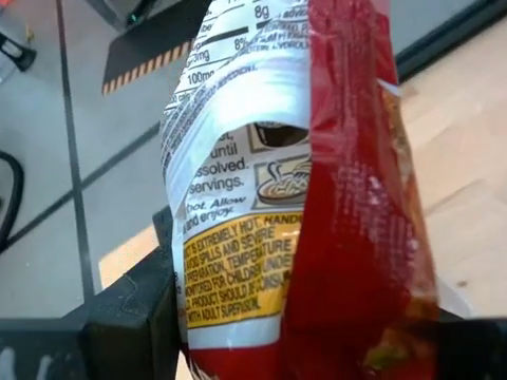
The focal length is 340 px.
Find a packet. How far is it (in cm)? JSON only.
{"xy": [304, 278], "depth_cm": 6.1}
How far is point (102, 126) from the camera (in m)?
2.084
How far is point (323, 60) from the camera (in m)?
0.064
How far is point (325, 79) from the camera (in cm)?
6.3
